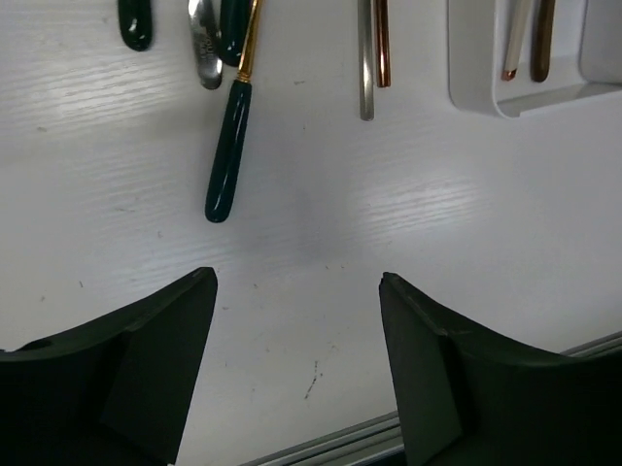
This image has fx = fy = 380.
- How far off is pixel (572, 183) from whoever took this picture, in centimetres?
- 30.4 centimetres.
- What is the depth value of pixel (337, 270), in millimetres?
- 276 millimetres.
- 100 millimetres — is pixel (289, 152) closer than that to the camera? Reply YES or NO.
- NO.
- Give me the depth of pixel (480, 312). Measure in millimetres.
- 331 millimetres.
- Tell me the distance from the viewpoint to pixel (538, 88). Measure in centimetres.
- 26.1 centimetres.
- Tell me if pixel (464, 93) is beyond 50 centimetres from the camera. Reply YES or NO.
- NO.
